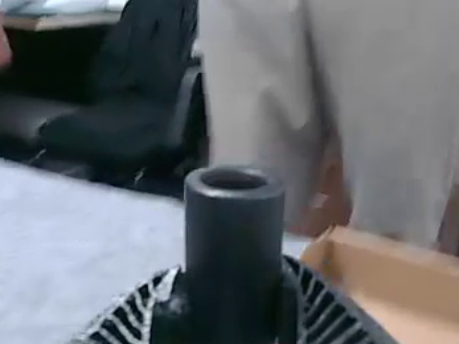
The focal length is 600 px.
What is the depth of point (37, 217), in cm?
50.0
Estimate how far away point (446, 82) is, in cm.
58.1
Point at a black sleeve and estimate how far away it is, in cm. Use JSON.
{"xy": [233, 266], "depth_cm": 11.1}
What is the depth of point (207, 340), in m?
0.117
